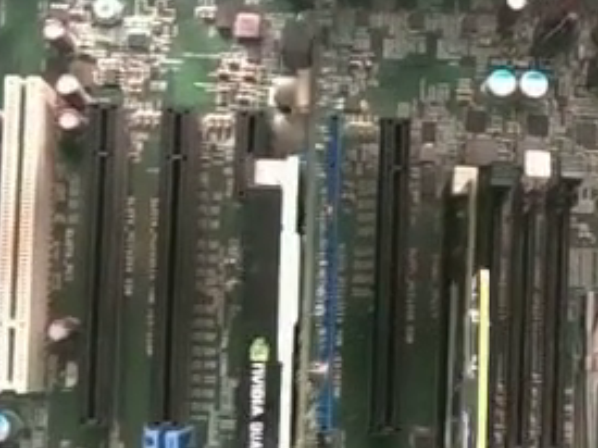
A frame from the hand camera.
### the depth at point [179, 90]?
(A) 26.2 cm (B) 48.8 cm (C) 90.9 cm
A

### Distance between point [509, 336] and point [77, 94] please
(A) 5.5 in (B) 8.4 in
A

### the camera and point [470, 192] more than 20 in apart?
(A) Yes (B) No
B

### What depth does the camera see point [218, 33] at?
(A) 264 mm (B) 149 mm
A

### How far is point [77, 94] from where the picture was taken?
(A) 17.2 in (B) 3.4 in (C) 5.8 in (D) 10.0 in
D

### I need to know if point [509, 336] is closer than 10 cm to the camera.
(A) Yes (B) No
B

